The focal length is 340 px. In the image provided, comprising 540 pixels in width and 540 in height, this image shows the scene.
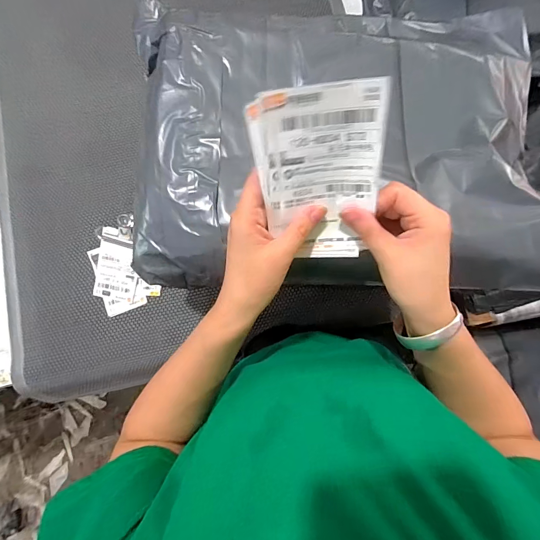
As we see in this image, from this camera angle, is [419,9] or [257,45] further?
[419,9]

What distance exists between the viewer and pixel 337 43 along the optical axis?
0.405m

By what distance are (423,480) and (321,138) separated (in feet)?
0.796

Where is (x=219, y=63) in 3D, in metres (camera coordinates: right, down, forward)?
(-0.057, -0.233, 0.386)

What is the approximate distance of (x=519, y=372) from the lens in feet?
2.381

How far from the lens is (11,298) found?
2.147 ft

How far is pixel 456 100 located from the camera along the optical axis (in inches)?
15.49

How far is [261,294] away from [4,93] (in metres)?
0.811

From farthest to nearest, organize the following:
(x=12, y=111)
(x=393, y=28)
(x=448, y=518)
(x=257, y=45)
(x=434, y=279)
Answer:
(x=12, y=111)
(x=393, y=28)
(x=257, y=45)
(x=434, y=279)
(x=448, y=518)

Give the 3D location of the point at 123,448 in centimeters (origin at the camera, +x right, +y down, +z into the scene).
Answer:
(-15.1, 18.4, 35.1)

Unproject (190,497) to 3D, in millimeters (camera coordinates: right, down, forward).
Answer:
(-55, 157, 236)

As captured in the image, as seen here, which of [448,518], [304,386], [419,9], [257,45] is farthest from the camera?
[419,9]

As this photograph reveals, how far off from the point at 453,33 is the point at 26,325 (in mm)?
848

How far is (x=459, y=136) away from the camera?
0.384 m

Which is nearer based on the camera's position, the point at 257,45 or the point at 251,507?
the point at 251,507

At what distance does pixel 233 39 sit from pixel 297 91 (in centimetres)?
23.5

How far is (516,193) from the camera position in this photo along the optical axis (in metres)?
0.356

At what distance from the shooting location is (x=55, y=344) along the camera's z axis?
2.294 ft

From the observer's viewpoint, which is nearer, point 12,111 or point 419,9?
point 419,9

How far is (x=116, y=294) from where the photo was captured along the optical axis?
641 mm

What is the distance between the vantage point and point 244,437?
0.866ft

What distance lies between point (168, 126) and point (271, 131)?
0.183m

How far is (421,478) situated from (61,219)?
0.786m
